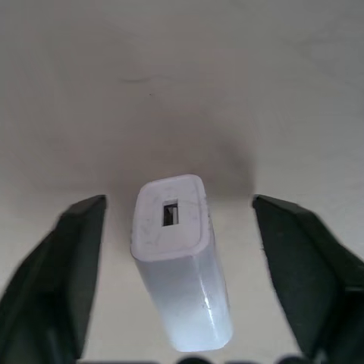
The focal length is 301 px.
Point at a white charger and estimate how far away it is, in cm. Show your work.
Position in the image: (169, 228)
Opposite edges: (140, 274), (217, 258)
Span in the image = sqrt((217 - 140)**2 + (274 - 258)**2) = 79 px
Actual span ~ 2.2 cm
Distance = focal length * actual span / span in the image = 301 * 2.2 / 79 = 8.4 cm
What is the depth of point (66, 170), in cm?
10.2
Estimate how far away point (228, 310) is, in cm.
9.8
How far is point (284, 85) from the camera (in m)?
0.08
